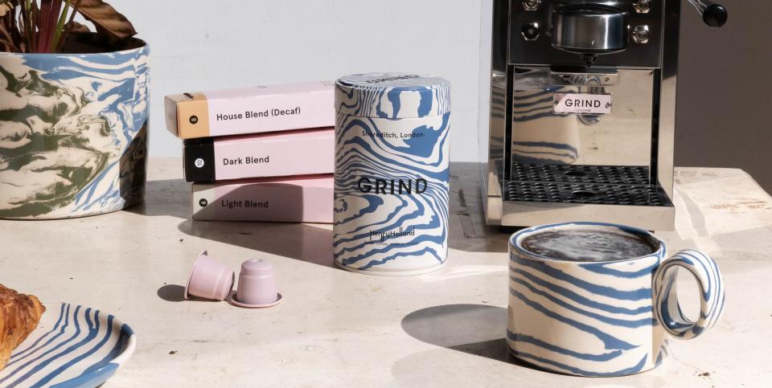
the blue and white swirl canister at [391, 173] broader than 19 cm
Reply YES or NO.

NO.

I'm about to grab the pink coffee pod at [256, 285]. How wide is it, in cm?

Approx. 3.3 cm.

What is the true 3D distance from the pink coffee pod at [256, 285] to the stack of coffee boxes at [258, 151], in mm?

Approx. 211 mm.

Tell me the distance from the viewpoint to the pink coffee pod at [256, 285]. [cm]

Approx. 106.2 cm.

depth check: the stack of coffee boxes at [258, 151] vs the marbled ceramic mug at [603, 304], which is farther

The stack of coffee boxes.

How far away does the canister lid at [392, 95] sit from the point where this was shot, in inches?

Approx. 43.1 in.

